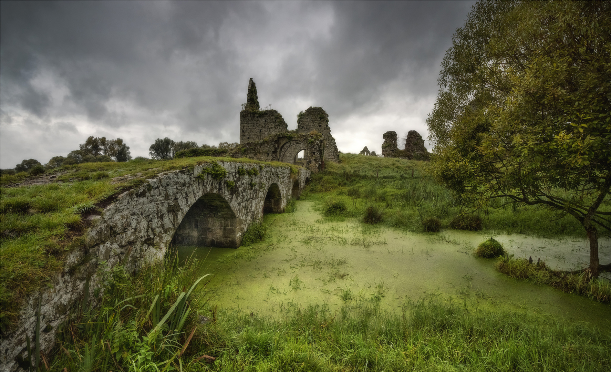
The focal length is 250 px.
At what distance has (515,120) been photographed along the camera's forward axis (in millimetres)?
3432

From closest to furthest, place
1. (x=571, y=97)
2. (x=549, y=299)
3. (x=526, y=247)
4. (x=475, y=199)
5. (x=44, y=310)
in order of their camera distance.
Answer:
(x=44, y=310), (x=571, y=97), (x=549, y=299), (x=475, y=199), (x=526, y=247)

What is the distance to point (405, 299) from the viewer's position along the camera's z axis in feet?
12.3

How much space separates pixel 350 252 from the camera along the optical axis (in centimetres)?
567

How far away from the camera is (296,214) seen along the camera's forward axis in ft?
31.4

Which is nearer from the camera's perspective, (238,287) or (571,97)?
(571,97)

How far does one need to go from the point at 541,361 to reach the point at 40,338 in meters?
4.10

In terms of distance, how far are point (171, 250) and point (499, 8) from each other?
341 inches

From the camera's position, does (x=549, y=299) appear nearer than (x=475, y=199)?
Yes

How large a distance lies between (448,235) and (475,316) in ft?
13.4

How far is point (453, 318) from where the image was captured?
3023 mm

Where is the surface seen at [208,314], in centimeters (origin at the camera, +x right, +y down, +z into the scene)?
(-108, 143, 279)

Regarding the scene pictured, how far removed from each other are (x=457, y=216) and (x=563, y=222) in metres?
2.56

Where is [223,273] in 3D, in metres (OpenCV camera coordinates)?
(-1.52, 1.62, 4.65)

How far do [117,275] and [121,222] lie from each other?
0.58 m

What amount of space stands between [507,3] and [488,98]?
230cm

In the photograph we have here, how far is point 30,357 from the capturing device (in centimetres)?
164

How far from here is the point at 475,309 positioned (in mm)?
3482

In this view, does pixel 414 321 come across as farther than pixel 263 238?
No

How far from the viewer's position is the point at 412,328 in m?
2.86

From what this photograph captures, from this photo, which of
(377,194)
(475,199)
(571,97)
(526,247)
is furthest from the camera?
(377,194)

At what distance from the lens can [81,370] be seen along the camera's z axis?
1753 millimetres

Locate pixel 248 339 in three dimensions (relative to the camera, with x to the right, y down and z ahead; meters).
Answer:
(-0.56, 1.50, 2.45)
